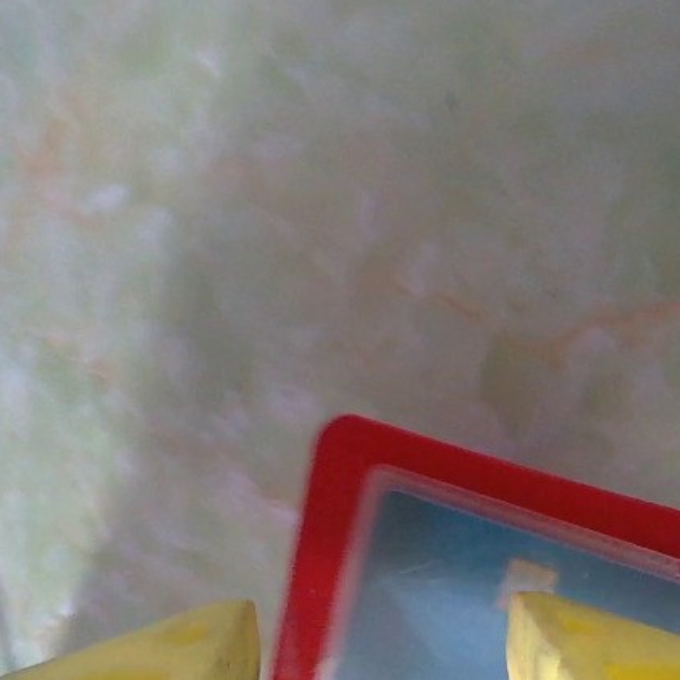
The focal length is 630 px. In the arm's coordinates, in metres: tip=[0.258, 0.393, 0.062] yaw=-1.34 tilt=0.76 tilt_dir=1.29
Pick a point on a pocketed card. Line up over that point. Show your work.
Pocketed card: at (464, 590)
Where the gripper would land: (470, 574)
Offset right in the picture ≈ -0.002 m
Offset up in the picture ≈ -0.003 m
Picture right, in the arm's axes = (cos(yaw), sin(yaw)) = (cos(-1.34), sin(-1.34)) = (0.229, -0.973)
Picture up, in the arm's axes = (-sin(yaw), cos(yaw)) = (0.973, 0.229)
Move = offset right × picture right + offset up × picture up = -0.002 × (0.229, -0.973) + (-0.003) × (0.973, 0.229) = (-0.003, 0.001) m
Goal = tip + move = (0.258, 0.393) + (-0.003, 0.001) = (0.255, 0.394) m
Distance to move = √((-0.003)² + 0.001²) = 0.003 m
Lined up to begin with (within 0.02 m)? 0.003 < 0.02, so yes
